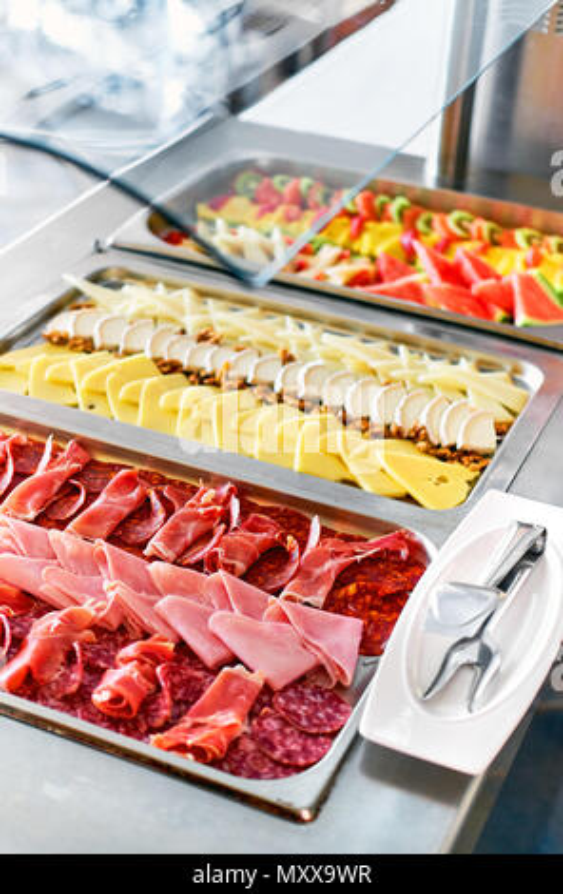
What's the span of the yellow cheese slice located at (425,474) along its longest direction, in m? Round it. About 0.1 m, I think.
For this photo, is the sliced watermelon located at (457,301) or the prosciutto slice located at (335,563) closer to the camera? The prosciutto slice is closest.
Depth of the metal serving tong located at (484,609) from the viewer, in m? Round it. About 1.4 m.
